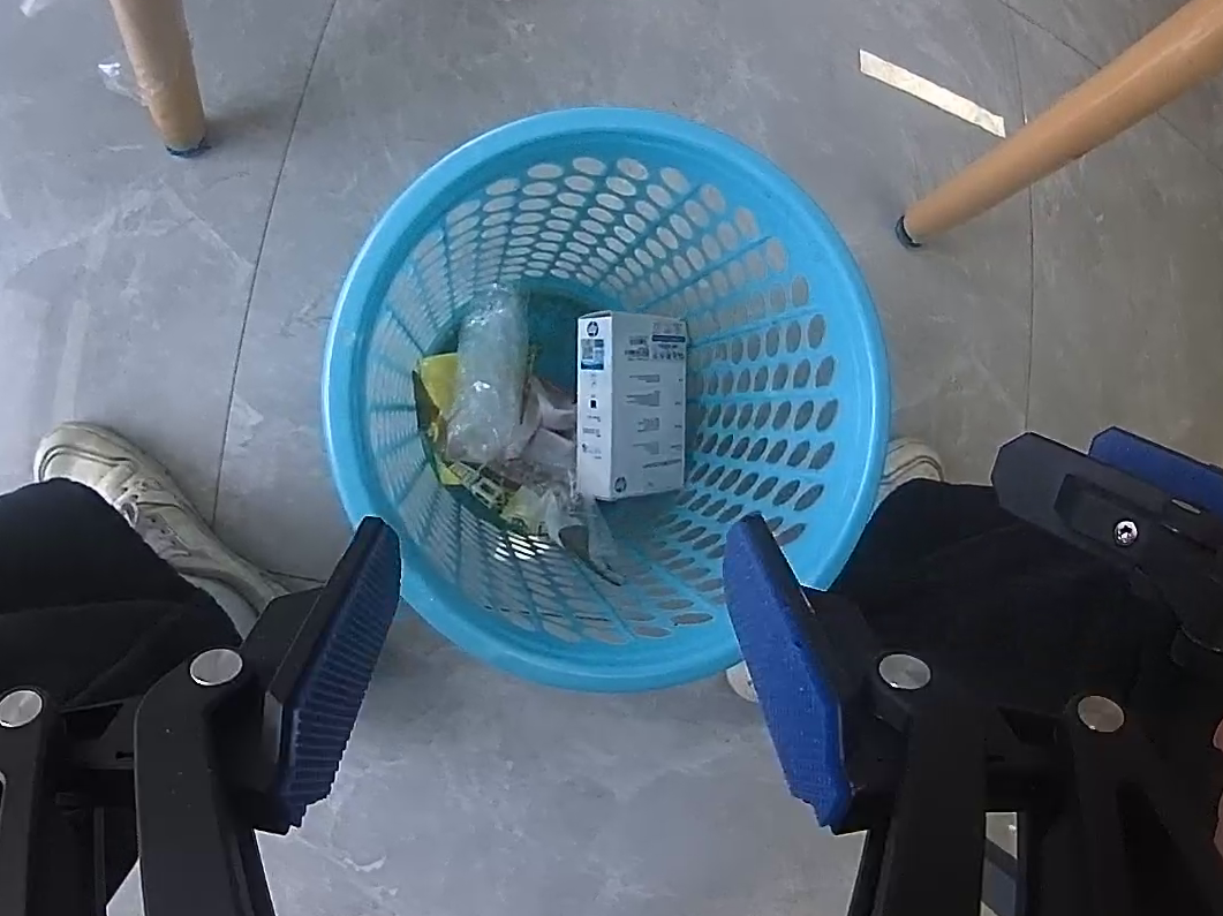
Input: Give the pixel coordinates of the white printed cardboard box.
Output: x=632, y=402
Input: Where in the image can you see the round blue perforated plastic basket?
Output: x=828, y=339
